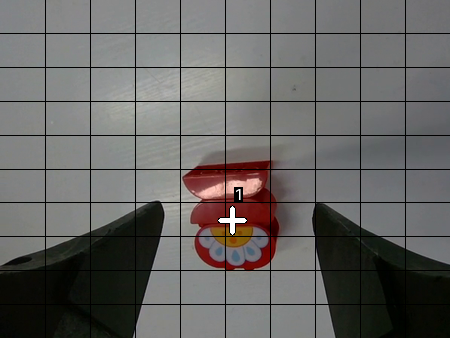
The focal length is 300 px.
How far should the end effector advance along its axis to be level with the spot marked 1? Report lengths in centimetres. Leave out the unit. 3.1
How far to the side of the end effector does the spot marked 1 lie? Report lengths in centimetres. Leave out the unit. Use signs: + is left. 0.6
